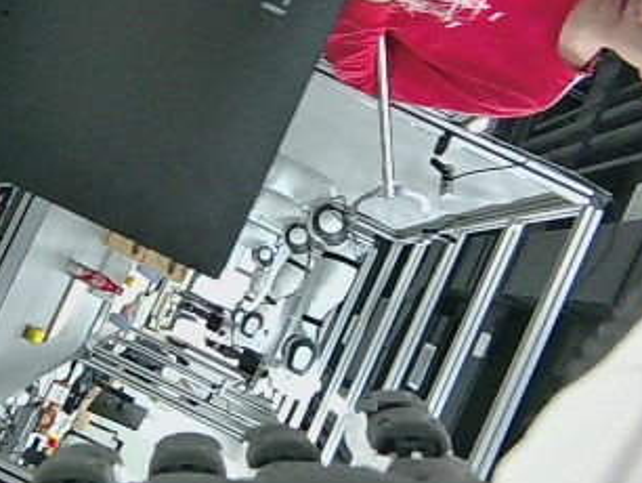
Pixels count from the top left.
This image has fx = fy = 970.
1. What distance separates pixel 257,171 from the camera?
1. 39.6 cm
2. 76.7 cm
2. 76.7 cm
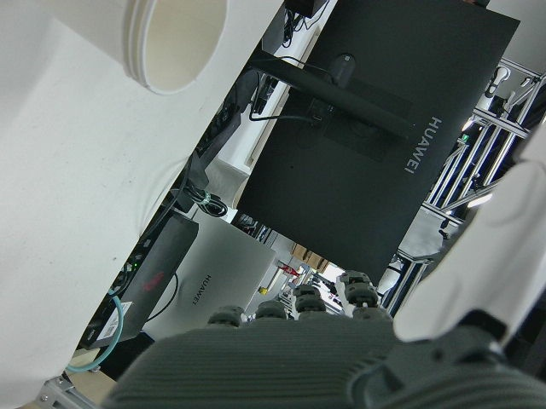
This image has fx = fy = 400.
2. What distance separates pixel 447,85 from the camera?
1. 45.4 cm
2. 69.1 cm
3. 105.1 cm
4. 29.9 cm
2. 69.1 cm
